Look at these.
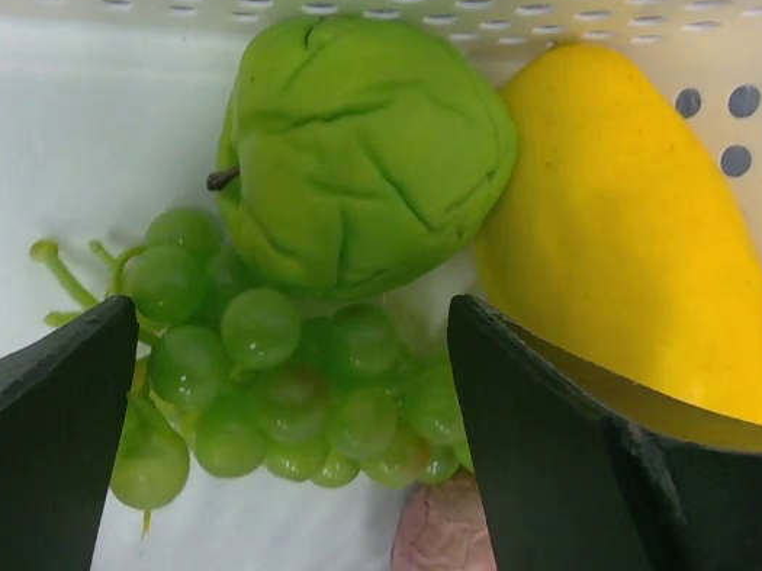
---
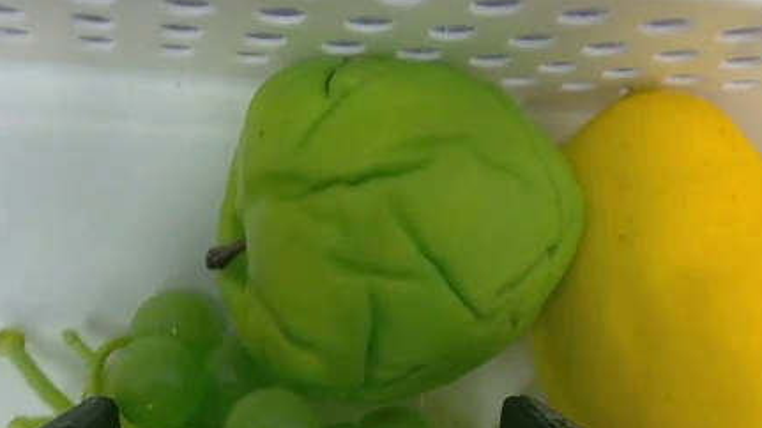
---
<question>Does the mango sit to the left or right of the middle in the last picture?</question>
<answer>right</answer>
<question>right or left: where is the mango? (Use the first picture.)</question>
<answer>right</answer>
